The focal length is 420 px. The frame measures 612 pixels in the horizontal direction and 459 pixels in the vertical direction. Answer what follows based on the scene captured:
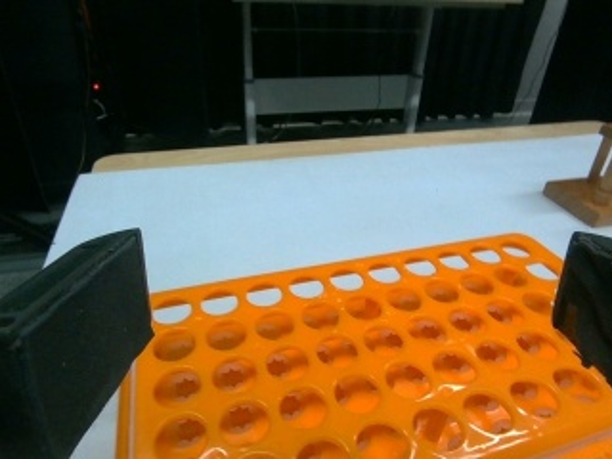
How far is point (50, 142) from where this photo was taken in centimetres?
131.4

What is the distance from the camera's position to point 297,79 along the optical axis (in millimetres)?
1765

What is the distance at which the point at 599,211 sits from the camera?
36.8cm

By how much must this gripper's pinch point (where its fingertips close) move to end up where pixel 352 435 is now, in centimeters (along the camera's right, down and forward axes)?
(0.6, 6.7, 3.6)

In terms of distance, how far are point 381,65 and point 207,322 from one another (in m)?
2.164

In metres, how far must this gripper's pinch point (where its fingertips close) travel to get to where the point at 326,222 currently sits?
0.253

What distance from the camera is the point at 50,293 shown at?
0.065 m

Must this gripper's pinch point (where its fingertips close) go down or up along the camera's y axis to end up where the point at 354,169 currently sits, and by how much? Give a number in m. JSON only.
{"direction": "up", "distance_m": 0.074}

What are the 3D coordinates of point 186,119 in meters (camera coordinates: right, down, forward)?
(-0.499, -0.460, 1.744)

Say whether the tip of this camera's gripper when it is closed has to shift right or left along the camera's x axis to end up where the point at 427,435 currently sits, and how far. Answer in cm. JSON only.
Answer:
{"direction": "right", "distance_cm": 3.5}

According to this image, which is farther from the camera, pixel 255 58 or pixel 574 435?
pixel 255 58

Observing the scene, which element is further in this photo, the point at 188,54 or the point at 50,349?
the point at 188,54

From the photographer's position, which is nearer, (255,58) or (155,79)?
(155,79)

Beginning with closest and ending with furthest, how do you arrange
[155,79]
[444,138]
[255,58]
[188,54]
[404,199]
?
1. [404,199]
2. [444,138]
3. [188,54]
4. [155,79]
5. [255,58]

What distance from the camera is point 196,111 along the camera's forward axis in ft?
5.552

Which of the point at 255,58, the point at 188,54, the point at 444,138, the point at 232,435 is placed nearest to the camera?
the point at 232,435

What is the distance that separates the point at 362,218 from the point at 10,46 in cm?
127.9

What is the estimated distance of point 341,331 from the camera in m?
0.192

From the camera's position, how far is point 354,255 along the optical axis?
1.073ft

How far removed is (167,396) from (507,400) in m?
0.135

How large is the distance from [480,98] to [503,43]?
0.324 meters

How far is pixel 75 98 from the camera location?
4.204 ft

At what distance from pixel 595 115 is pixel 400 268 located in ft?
4.685

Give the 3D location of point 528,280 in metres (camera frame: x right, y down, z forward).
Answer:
(0.124, 0.028, 0.228)

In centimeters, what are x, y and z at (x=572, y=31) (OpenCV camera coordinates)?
(88.5, -65.7, 135.5)

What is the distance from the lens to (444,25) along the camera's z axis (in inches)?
87.66

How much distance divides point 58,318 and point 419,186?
15.89 inches
